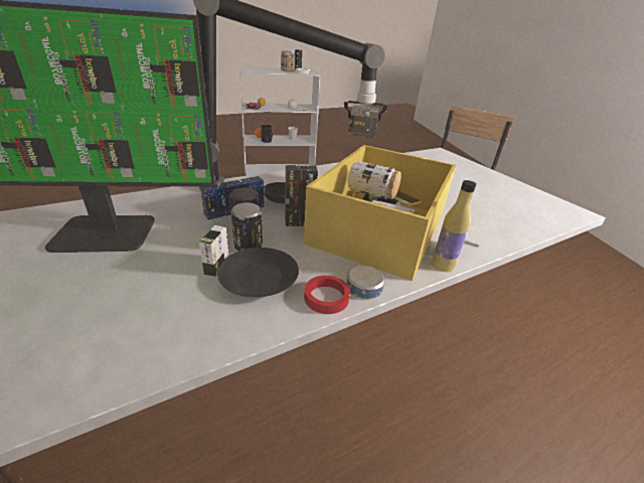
Range to the bottle at (x=454, y=229)?
Answer:
81 centimetres
Give me the depth of the jar at (x=373, y=179).
Answer:
95 centimetres
closest to cam between the spot at pixel (x=544, y=194) and the box at (x=297, y=192)?
Answer:
the box at (x=297, y=192)
What depth would a depth sensor at the camera report for the spot at pixel (x=281, y=314)?
Answer:
72 centimetres
What's the as-the-crow-flies distance from the jar at (x=373, y=179) to the bottle at (x=454, y=229)?
Answer:
26 centimetres
Distance from camera to the spot at pixel (x=313, y=121) minus distance to the spot at pixel (x=400, y=359): what is it?
Answer:
104 centimetres
What's the camera's distance to the spot at pixel (x=91, y=224)?
Answer:
93 centimetres
The spot at pixel (x=601, y=383) closer than 80 centimetres to the lens?
Answer:
no
